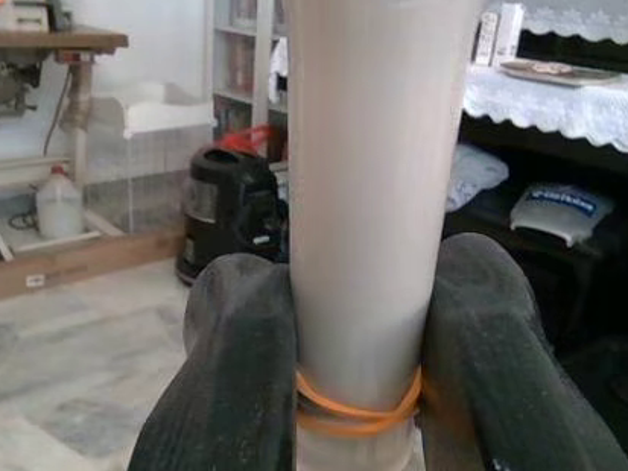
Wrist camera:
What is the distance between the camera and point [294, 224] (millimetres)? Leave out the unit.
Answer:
85
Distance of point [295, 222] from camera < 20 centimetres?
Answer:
yes
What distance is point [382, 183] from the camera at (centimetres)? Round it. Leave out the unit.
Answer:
7
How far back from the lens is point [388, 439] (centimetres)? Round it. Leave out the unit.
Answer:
9
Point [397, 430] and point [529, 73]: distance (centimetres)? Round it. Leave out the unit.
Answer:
137
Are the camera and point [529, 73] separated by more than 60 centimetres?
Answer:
yes
